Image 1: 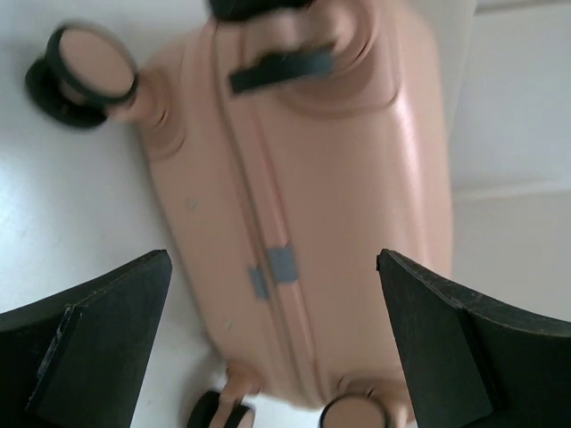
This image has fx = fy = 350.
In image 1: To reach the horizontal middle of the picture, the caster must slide right.
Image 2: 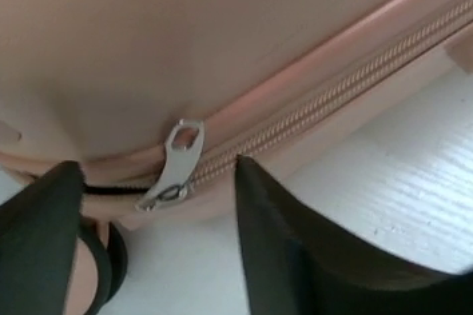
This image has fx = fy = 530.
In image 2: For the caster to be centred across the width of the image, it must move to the right.
